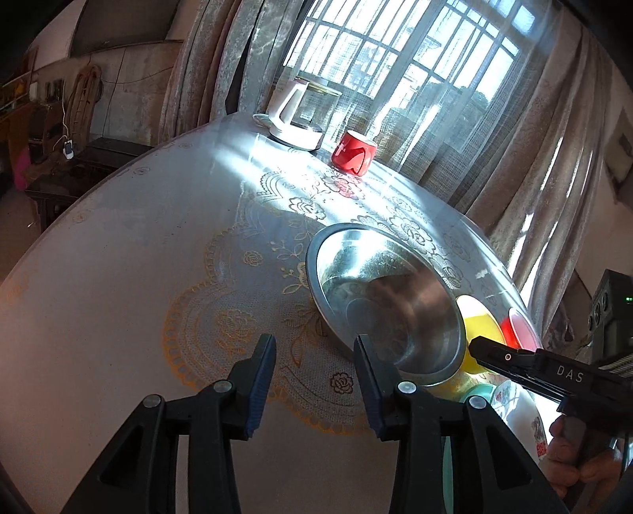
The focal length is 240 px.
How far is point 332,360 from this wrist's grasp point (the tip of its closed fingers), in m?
0.08

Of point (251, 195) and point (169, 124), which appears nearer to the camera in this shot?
point (251, 195)

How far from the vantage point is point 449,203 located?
3.302 ft

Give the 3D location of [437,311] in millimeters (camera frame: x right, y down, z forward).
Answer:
(134, 39, 240)

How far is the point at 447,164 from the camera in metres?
0.90

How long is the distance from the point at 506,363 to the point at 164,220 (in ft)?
1.13

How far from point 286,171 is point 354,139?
0.594ft

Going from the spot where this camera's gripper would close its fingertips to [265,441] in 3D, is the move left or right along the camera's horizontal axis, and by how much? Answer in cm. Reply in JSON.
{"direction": "left", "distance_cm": 3.3}

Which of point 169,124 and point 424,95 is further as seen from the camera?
point 169,124

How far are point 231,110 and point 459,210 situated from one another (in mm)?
1098

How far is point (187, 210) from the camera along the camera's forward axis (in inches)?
9.75

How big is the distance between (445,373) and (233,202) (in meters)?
0.30

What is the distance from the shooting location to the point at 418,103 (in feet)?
2.48

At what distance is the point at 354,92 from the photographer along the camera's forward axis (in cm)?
78.0

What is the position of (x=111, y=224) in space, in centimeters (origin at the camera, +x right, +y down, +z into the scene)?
(-21.8, -5.6, 18.9)

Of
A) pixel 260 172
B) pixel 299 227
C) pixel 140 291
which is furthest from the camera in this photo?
pixel 260 172

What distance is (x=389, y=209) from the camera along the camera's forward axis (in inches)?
18.40

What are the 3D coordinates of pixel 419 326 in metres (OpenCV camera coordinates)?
(0.116, 0.055, 0.247)

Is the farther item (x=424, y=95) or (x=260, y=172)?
(x=424, y=95)

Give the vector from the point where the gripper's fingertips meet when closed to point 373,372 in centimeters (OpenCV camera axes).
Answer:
(2.3, 0.3, -4.2)

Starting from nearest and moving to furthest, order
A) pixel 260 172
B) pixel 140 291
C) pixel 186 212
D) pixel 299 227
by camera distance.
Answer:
pixel 140 291 → pixel 186 212 → pixel 299 227 → pixel 260 172

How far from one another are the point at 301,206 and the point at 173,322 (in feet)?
0.79

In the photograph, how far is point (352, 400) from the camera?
17.7 cm

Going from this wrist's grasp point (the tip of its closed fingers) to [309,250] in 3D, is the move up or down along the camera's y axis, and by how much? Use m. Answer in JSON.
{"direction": "up", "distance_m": 0.055}

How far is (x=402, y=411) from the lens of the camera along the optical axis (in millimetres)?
70

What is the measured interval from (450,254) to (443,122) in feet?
2.45

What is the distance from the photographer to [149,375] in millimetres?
130
